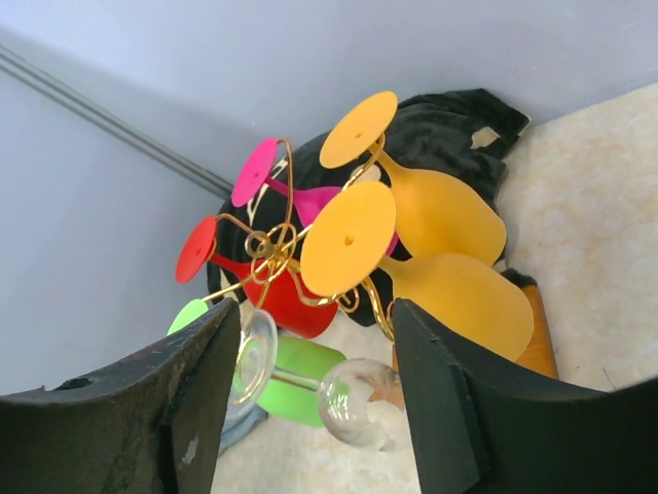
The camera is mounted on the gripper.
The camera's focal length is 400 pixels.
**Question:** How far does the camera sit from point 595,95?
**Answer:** Approximately 0.538 metres

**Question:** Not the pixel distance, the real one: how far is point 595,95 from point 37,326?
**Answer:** Approximately 0.987 metres

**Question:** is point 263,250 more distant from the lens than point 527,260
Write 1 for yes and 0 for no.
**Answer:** 0

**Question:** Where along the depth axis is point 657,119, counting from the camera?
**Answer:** Approximately 0.476 metres

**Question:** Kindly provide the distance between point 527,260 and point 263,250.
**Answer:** Approximately 0.360 metres

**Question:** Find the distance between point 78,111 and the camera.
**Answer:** Approximately 0.823 metres

